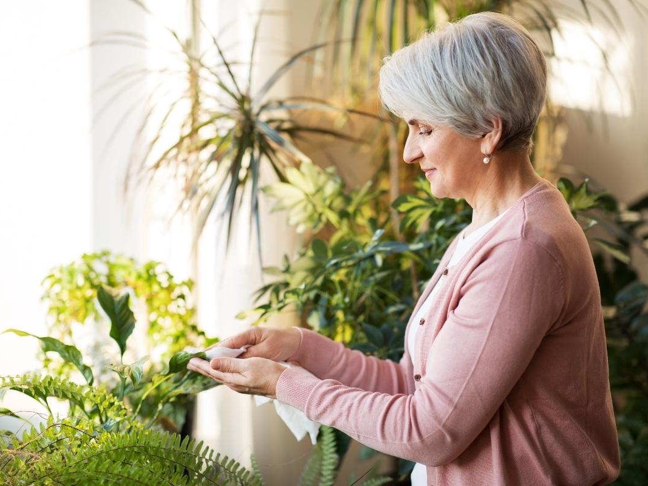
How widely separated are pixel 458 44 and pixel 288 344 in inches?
26.5

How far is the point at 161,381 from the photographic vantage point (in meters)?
1.34

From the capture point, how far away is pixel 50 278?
192cm

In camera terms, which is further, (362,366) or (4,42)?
(4,42)

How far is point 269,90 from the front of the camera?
2.28 metres

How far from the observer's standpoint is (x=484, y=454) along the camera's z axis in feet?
3.64

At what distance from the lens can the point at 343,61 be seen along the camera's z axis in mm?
2825

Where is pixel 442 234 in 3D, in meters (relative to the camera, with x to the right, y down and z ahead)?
(0.31, -0.02, 1.82)

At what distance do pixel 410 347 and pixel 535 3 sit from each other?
2516 mm

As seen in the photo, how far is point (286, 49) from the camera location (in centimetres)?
235

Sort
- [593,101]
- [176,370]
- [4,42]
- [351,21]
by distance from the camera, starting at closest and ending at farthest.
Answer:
[176,370] → [4,42] → [351,21] → [593,101]

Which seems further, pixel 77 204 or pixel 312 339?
pixel 77 204

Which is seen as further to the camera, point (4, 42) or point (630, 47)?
point (630, 47)

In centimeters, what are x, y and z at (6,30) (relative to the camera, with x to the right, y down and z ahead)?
(-95, -64, 212)

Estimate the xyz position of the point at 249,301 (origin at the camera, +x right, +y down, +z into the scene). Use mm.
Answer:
(-240, 190, 2269)

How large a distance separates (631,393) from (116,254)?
2.10 meters

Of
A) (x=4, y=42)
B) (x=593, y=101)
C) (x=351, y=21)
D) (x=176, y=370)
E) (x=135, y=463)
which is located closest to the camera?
(x=135, y=463)

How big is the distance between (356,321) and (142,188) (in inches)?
39.5

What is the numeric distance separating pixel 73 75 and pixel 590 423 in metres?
1.88

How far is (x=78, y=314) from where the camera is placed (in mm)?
1951

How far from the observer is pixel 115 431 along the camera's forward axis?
1.28 meters

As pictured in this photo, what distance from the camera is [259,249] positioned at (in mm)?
1815

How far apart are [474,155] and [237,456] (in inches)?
58.4
